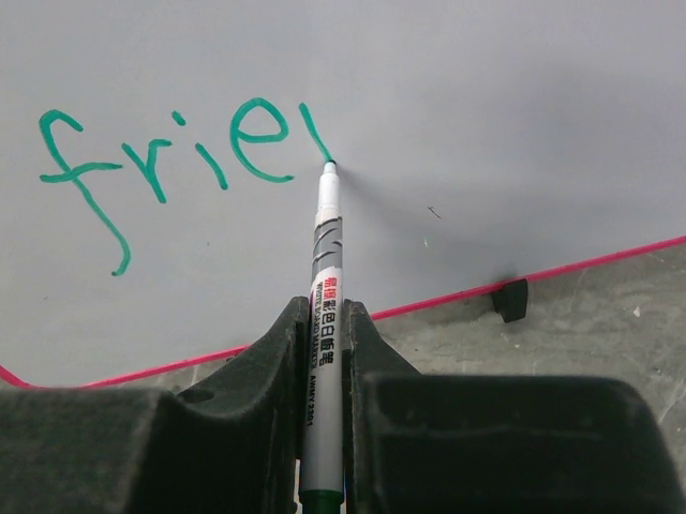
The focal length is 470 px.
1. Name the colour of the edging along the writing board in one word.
Pink
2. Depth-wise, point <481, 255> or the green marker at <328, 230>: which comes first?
The green marker at <328, 230>.
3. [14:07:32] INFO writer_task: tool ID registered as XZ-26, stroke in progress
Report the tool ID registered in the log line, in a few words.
Tool ID XZ-26
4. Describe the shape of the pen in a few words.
Long, thin cylinder
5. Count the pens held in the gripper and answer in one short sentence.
There is one pen in the gripper.
